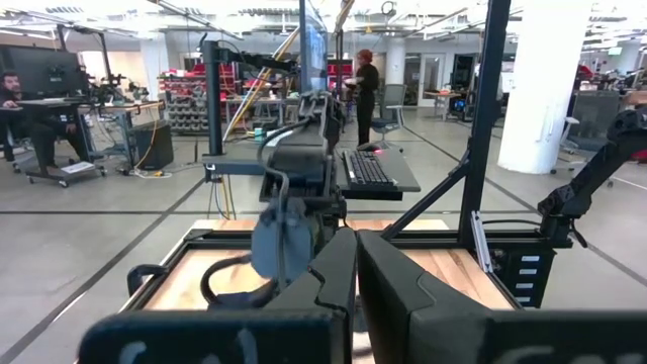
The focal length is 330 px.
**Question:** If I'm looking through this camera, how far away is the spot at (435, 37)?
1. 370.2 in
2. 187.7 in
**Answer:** 2.

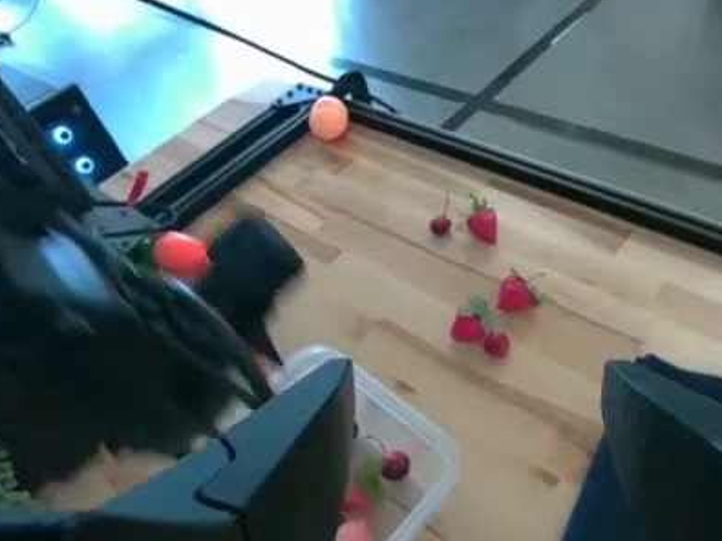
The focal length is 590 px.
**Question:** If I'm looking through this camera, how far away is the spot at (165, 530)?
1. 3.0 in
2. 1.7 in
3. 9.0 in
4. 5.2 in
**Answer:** 2.

